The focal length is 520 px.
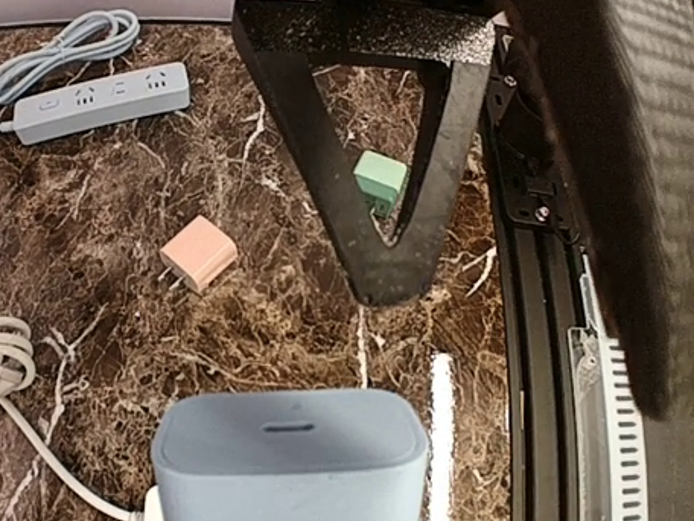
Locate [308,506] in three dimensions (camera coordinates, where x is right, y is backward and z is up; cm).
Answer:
(-0.5, -6.9, -3.5)

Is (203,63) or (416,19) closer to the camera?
(416,19)

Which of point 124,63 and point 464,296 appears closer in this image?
point 464,296

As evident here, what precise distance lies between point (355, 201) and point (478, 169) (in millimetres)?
392

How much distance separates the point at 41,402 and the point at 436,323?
30.0 cm

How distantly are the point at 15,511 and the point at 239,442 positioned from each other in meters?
0.325

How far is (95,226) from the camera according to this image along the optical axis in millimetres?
396

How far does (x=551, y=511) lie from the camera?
334 millimetres

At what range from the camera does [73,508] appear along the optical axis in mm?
288

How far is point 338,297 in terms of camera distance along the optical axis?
0.395 m

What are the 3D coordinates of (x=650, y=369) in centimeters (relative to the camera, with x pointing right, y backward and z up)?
(2.6, -3.8, -0.9)

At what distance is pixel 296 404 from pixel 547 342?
0.362 meters

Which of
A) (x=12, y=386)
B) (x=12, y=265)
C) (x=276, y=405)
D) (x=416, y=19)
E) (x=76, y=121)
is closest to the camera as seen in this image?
(x=276, y=405)

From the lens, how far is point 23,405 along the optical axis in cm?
31.5

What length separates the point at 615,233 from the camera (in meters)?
0.036

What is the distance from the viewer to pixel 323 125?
0.375ft

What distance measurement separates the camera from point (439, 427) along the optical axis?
1.165 feet

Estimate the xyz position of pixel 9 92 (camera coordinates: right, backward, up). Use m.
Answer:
(-0.340, -0.437, 0.178)

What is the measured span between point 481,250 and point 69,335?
33.8 centimetres

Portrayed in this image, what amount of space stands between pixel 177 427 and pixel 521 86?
17.54 inches

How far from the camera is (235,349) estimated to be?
0.363m

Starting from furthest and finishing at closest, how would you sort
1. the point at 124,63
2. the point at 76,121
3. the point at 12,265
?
the point at 124,63 > the point at 76,121 > the point at 12,265

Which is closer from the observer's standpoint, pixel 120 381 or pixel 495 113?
pixel 120 381
